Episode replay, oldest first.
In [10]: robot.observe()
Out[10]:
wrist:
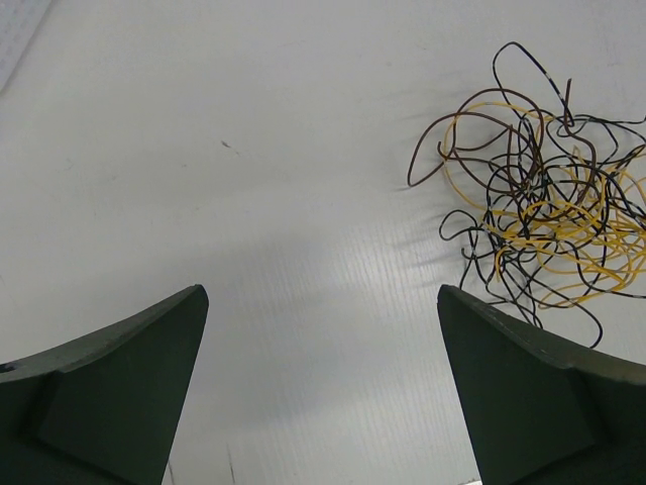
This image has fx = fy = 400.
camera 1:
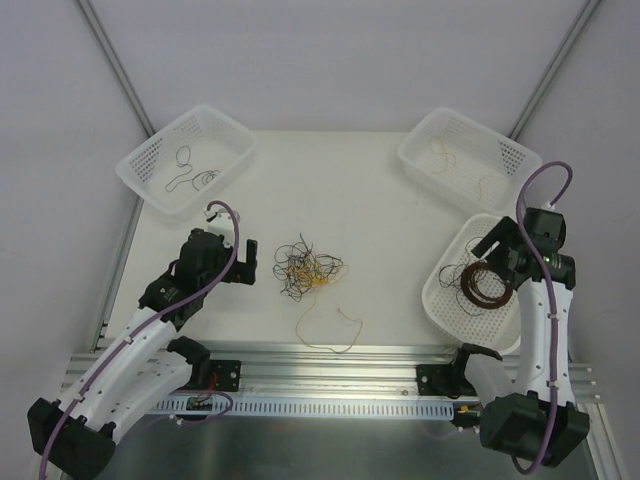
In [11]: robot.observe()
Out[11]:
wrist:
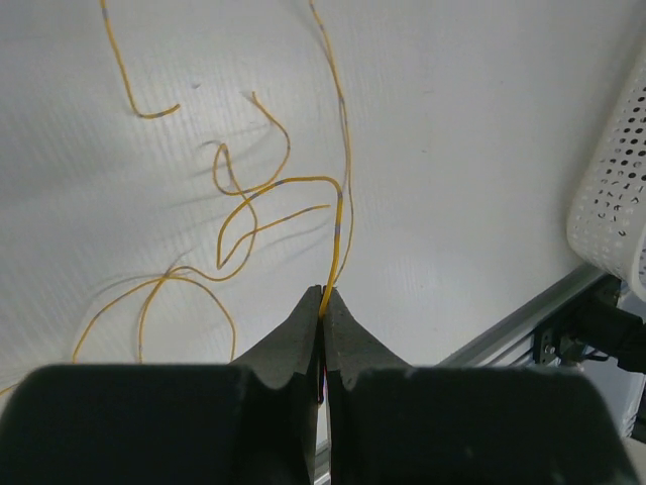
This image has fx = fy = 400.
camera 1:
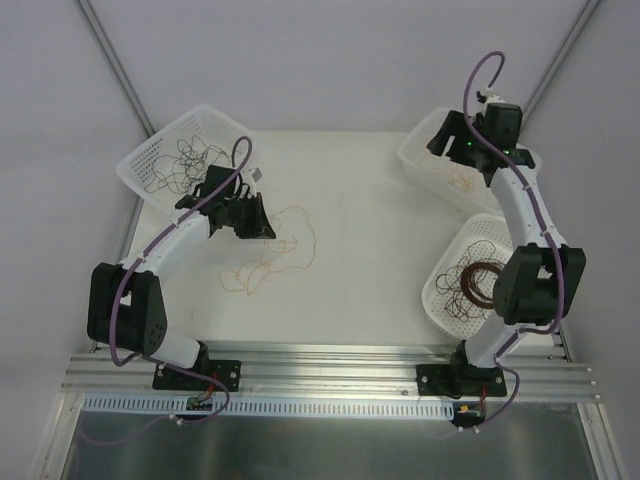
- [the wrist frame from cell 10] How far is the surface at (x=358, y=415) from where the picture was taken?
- 280 mm
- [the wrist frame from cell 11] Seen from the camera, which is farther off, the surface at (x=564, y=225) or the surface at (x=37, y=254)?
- the surface at (x=564, y=225)
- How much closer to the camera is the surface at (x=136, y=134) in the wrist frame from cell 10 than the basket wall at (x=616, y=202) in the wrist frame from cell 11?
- 105 mm
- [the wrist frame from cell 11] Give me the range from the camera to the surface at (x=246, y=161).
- 233 mm
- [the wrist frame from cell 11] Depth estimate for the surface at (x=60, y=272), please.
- 199 mm
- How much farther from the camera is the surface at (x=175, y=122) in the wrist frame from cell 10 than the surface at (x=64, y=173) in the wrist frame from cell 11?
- 107 mm
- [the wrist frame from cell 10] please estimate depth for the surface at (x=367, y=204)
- 287 mm
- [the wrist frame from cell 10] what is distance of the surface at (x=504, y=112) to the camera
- 290 mm
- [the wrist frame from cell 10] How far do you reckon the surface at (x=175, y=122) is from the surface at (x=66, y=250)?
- 122 mm
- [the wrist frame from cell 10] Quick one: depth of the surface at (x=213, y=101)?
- 294 mm
